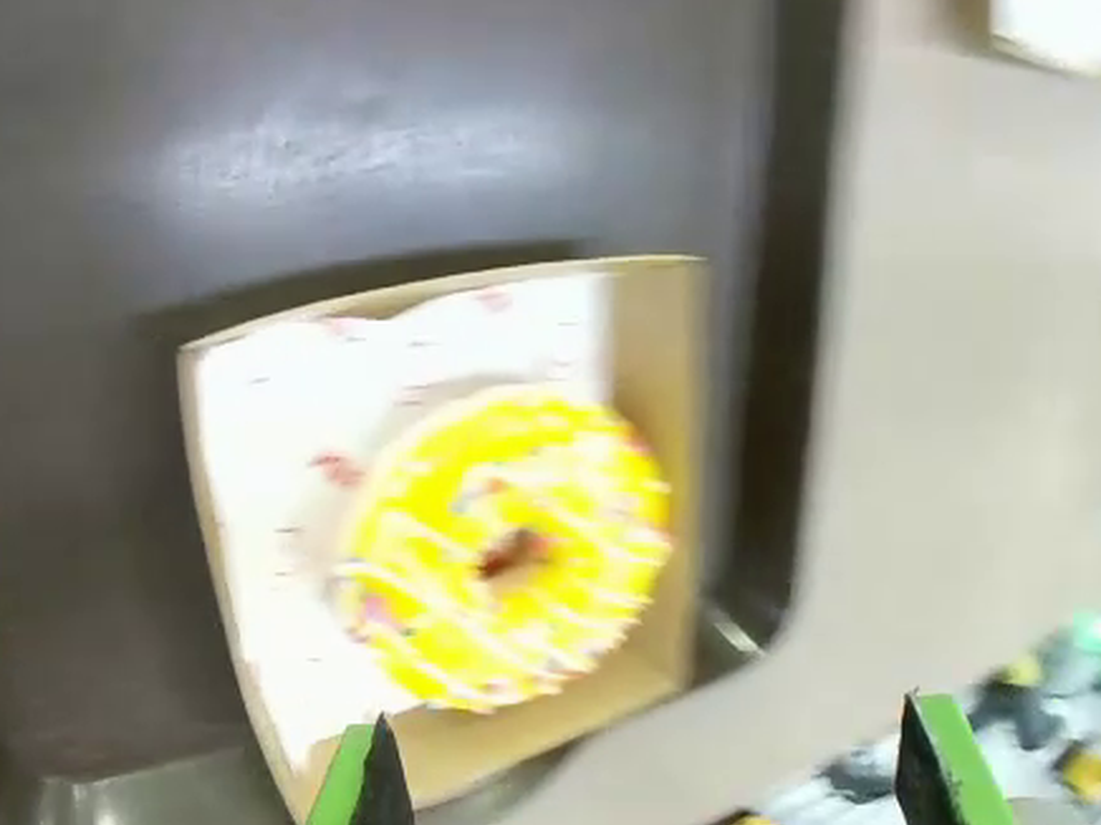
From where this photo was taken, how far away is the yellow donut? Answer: 0.244 metres.
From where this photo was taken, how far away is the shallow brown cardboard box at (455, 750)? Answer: 0.262 metres.
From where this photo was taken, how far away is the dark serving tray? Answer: 0.193 metres.
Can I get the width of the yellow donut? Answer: 0.093 metres.
